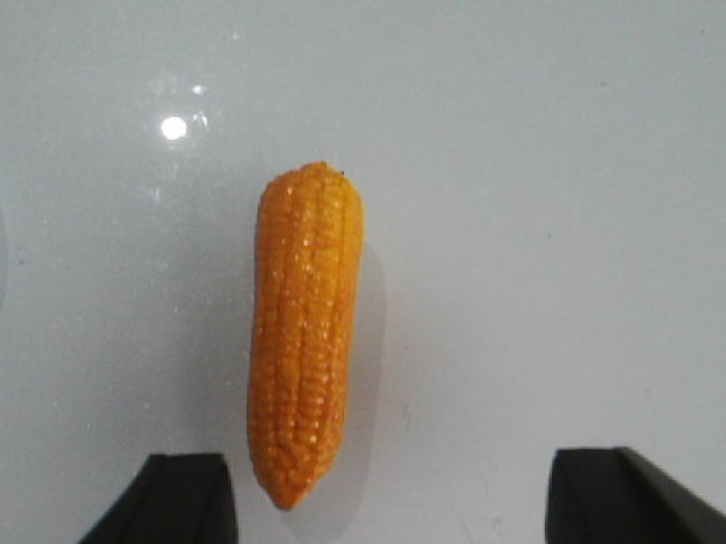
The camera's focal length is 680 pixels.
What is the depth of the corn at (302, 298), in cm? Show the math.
True size ≈ 13.8 cm
Edge pixels: (282, 508), (316, 164)
Size in the image = √((316 − 282)² + (508 − 164)²) = 346 px
Distance = focal length × true size / size in the image = 680 × 13.8 / 346 = 27.1 cm
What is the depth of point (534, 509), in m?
0.291
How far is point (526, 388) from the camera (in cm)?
30.3
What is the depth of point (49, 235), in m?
0.311
